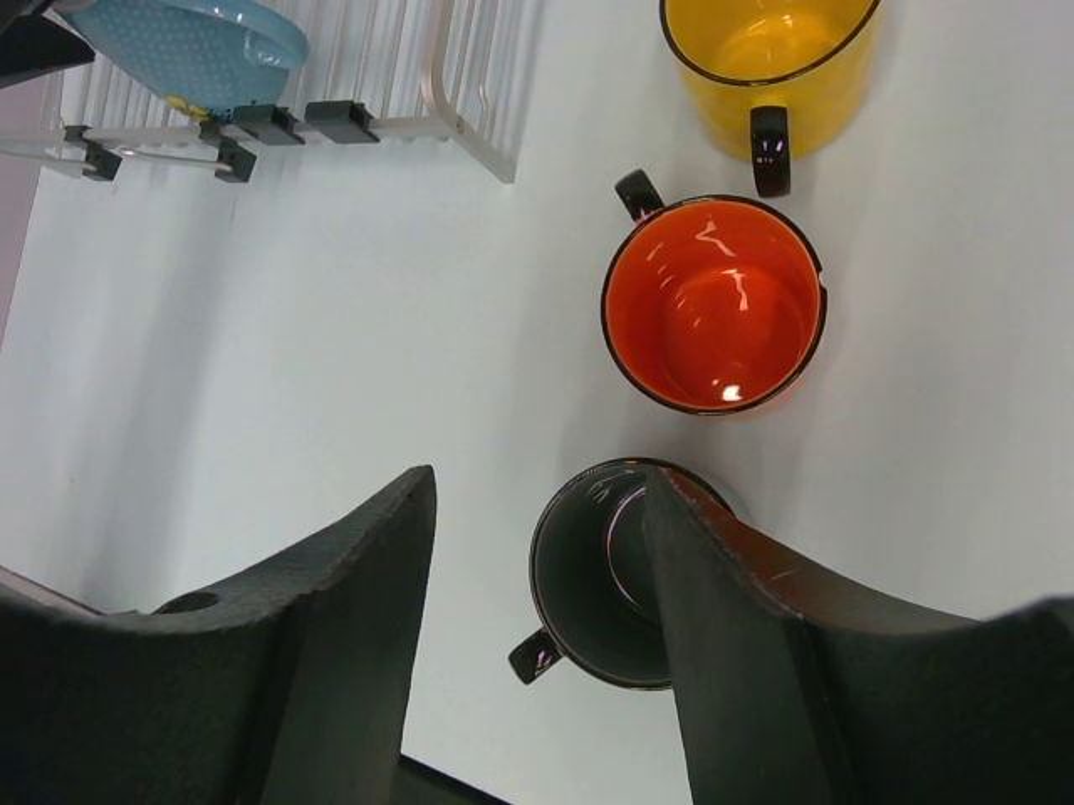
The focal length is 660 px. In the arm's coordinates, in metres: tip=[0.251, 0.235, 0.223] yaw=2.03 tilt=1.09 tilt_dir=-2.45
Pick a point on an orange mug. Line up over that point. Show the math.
Orange mug: at (712, 302)
Where the gripper would land: (705, 495)
Offset right in the image ≈ 0.011 m
Offset up in the image ≈ 0.094 m
Image right, in the arm's axes = (cos(yaw), sin(yaw)) = (cos(2.03), sin(2.03)) = (-0.443, 0.896)
Image up, in the arm's axes = (-sin(yaw), cos(yaw)) = (-0.896, -0.443)
Move = offset right × image right + offset up × image up = 0.011 × (-0.443, 0.896) + 0.094 × (-0.896, -0.443) = (-0.089, -0.032) m
New position = tip + move = (0.251, 0.235) + (-0.089, -0.032) = (0.162, 0.203) m
Length of the move = √((-0.089)² + (-0.032)²) = 0.095 m
Lined up already (within 0.02 m)? 0.095 ≥ 0.02, so no
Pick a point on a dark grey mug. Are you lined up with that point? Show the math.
Dark grey mug: at (613, 577)
Where the gripper would land: (705, 495)
Offset right in the image ≈ -0.042 m
Offset up in the image ≈ -0.040 m
Image right, in the arm's axes = (cos(yaw), sin(yaw)) = (cos(2.03), sin(2.03)) = (-0.443, 0.896)
Image up, in the arm's axes = (-sin(yaw), cos(yaw)) = (-0.896, -0.443)
Move = offset right × image right + offset up × image up = -0.042 × (-0.443, 0.896) + (-0.040) × (-0.896, -0.443) = (0.054, -0.020) m
New position = tip + move = (0.251, 0.235) + (0.054, -0.020) = (0.305, 0.215) m
Length of the move = √(0.054² + (-0.020)²) = 0.058 m
Lined up (within 0.02 m)? 0.058 ≥ 0.02, so no
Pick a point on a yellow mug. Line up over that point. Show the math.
Yellow mug: at (769, 51)
Where the gripper would land: (705, 495)
Offset right in the image ≈ 0.046 m
Offset up in the image ≈ 0.222 m
Image right, in the arm's axes = (cos(yaw), sin(yaw)) = (cos(2.03), sin(2.03)) = (-0.443, 0.896)
Image up, in the arm's axes = (-sin(yaw), cos(yaw)) = (-0.896, -0.443)
Move = offset right × image right + offset up × image up = 0.046 × (-0.443, 0.896) + 0.222 × (-0.896, -0.443) = (-0.219, -0.057) m
New position = tip + move = (0.251, 0.235) + (-0.219, -0.057) = (0.032, 0.178) m
Length of the move = √((-0.219)² + (-0.057)²) = 0.226 m
Lined up already (within 0.02 m)? 0.226 ≥ 0.02, so no
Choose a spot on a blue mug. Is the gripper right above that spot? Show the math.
Blue mug: at (185, 42)
Where the gripper would land: (705, 495)
Offset right in the image ≈ -0.270 m
Offset up in the image ≈ 0.265 m
Image right, in the arm's axes = (cos(yaw), sin(yaw)) = (cos(2.03), sin(2.03)) = (-0.443, 0.896)
Image up, in the arm's axes = (-sin(yaw), cos(yaw)) = (-0.896, -0.443)
Move = offset right × image right + offset up × image up = -0.270 × (-0.443, 0.896) + 0.265 × (-0.896, -0.443) = (-0.118, -0.359) m
New position = tip + move = (0.251, 0.235) + (-0.118, -0.359) = (0.133, -0.124) m
Length of the move = √((-0.118)² + (-0.359)²) = 0.378 m
Lined up (within 0.02 m)? 0.378 ≥ 0.02, so no
